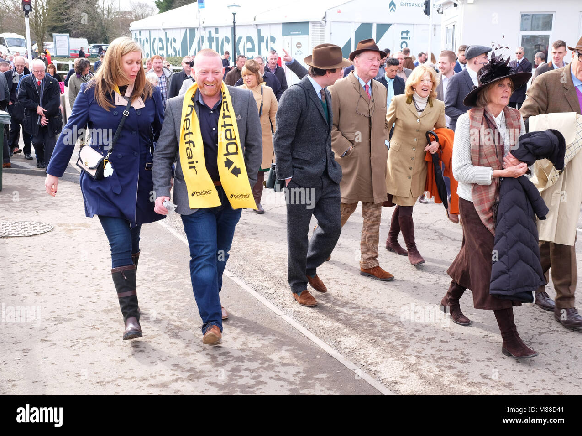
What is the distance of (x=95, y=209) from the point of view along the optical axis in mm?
4440

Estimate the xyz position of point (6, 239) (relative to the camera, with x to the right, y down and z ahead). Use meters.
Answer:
(-3.24, 0.25, 7.24)

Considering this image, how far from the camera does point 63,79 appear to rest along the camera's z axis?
28.2 meters

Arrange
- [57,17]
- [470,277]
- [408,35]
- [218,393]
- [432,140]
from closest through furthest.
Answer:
1. [218,393]
2. [470,277]
3. [432,140]
4. [408,35]
5. [57,17]

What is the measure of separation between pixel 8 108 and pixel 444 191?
1030 centimetres

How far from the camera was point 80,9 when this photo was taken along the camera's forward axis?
5376cm

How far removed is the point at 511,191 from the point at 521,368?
3.84 feet

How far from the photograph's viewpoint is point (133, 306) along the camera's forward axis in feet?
15.1

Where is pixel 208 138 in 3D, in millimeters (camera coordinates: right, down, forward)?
(-576, -558, 4468)

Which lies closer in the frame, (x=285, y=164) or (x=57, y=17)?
(x=285, y=164)

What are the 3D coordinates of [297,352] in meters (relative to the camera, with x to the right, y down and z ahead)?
(0.05, 0.94, 4.42)

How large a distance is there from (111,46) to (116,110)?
0.43 meters

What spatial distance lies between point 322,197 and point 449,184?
226 cm

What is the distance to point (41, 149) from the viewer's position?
481 inches

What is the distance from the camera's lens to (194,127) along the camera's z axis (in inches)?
173

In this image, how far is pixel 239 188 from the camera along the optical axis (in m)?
4.46

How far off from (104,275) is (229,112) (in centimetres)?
247

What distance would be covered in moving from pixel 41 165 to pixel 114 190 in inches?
340

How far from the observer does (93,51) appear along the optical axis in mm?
50421

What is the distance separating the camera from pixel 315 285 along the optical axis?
5680 millimetres

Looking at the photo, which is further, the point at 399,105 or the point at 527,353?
the point at 399,105

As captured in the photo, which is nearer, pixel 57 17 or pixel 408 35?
pixel 408 35

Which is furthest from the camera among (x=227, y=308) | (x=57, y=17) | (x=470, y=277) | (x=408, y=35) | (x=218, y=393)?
(x=57, y=17)
